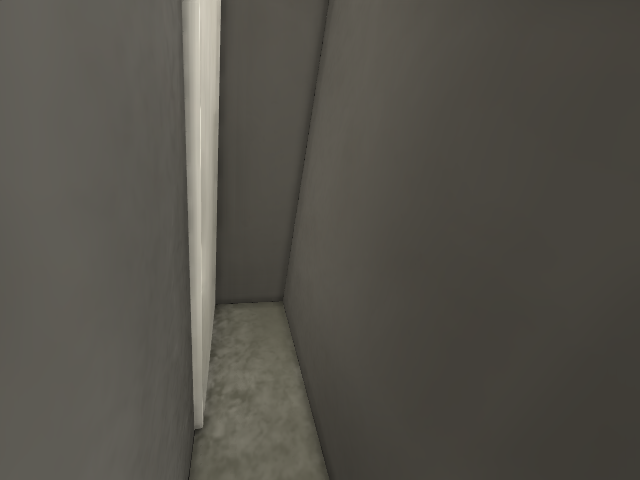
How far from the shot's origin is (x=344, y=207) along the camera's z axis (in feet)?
1.911

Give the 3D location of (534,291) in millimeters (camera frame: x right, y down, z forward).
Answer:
(190, 46, 217)

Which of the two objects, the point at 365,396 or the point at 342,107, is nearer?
the point at 365,396

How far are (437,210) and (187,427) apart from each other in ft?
2.074

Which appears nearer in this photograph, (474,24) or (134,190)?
(134,190)

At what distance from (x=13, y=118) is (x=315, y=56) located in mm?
904

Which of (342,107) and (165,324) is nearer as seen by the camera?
(165,324)

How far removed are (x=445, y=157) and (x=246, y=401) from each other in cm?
81.3

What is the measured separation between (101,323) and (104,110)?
116 millimetres

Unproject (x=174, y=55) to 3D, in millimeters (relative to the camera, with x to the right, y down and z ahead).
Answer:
(-163, -207, 274)

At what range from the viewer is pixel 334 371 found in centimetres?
59.9

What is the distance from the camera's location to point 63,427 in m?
0.107

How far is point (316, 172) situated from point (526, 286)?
0.650 metres

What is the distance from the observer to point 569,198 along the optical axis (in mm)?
197

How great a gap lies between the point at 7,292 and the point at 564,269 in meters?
0.320

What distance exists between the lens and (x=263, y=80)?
0.773 m

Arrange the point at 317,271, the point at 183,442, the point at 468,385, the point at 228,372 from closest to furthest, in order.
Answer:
the point at 468,385 < the point at 183,442 < the point at 317,271 < the point at 228,372

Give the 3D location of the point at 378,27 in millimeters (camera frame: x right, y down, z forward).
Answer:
(113, -411, 473)

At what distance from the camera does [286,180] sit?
0.932 metres

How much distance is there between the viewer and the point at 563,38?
8.04 inches

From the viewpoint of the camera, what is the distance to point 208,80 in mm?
437

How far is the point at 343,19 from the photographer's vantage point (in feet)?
2.069

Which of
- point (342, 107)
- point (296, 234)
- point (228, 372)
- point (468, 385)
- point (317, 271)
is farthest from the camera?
point (296, 234)
